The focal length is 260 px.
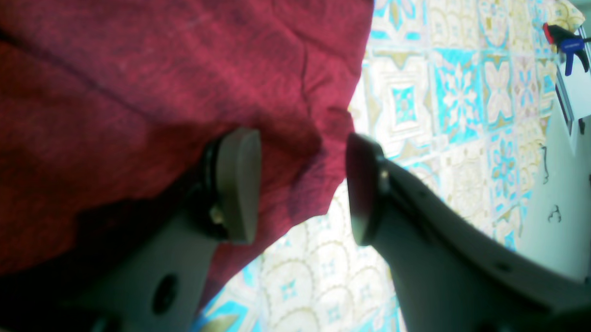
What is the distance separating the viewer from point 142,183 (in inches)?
3.72

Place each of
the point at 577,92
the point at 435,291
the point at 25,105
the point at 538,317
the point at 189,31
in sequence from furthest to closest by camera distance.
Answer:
the point at 577,92 > the point at 189,31 > the point at 25,105 > the point at 435,291 > the point at 538,317

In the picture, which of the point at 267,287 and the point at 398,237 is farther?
the point at 267,287

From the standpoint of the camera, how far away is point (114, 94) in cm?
9.5

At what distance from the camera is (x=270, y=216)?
0.432 feet

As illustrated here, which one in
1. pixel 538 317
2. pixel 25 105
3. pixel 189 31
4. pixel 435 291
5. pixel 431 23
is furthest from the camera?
pixel 431 23

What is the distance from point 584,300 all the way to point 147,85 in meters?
0.13

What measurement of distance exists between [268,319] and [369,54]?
0.571ft

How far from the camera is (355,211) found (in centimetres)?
9.8

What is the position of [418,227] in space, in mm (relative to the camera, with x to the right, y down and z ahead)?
(31, 15, 65)

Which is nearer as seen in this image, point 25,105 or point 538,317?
point 538,317

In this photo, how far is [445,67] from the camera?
0.23 m

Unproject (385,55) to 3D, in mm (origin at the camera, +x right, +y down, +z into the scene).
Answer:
(64, -80, 189)

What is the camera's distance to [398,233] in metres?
0.07

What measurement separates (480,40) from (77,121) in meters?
0.34

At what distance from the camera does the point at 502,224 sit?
0.30 metres

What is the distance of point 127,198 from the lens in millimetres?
91

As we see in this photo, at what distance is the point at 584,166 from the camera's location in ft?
1.83

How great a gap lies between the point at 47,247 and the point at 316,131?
0.11 m

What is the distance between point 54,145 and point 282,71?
0.09 metres

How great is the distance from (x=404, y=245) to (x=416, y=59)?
0.19 m

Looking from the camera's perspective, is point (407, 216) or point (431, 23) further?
point (431, 23)

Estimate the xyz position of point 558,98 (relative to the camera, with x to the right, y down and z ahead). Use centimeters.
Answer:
(43.8, -11.2, 42.9)
